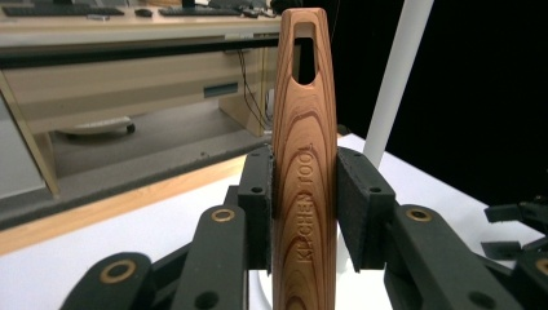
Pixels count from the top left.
How much distance separates the camera from point (164, 151)?
A. 78 cm
B. 170 cm
B
Which of point (424, 200) and point (396, 258) is at the greater distance from the camera?
A. point (396, 258)
B. point (424, 200)
B
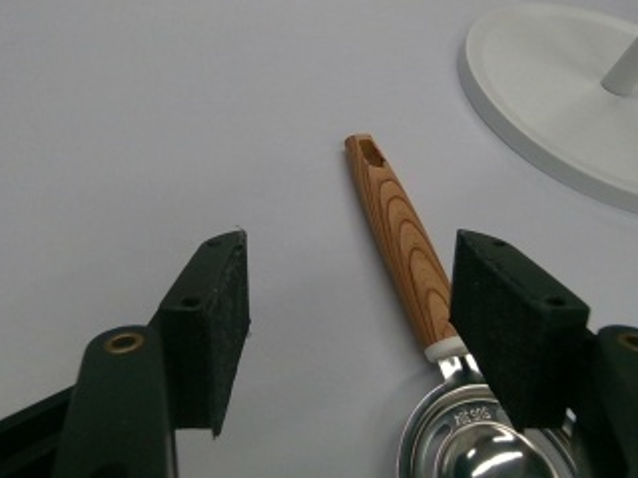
How much distance separates the camera from point (327, 92)?
A. 15 cm
B. 26 cm
B
Which of point (581, 84) and point (268, 295) is at the greater distance from the camera?
A. point (581, 84)
B. point (268, 295)
A
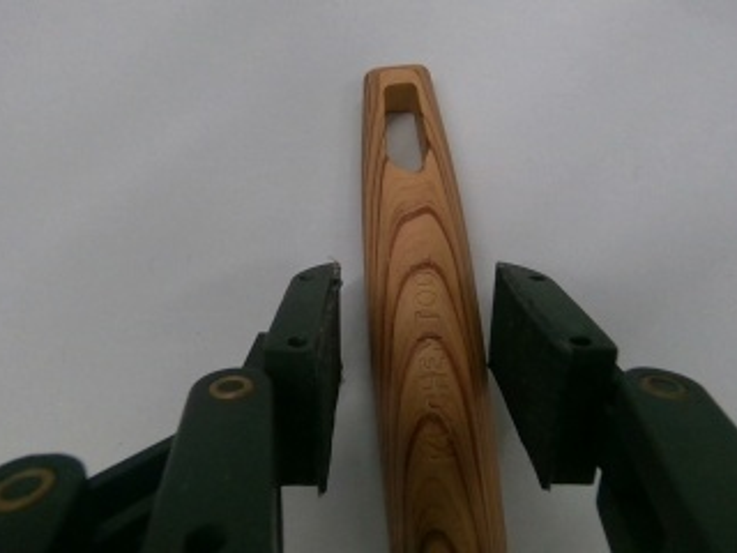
How much distance separates the camera from point (169, 150)?
A. 12 cm
B. 8 cm
A
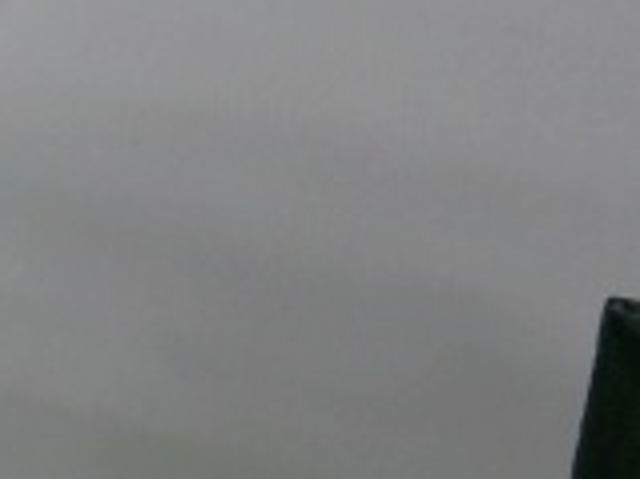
How much distance separates the camera from point (400, 460)?
A. 14 cm
B. 21 cm
A
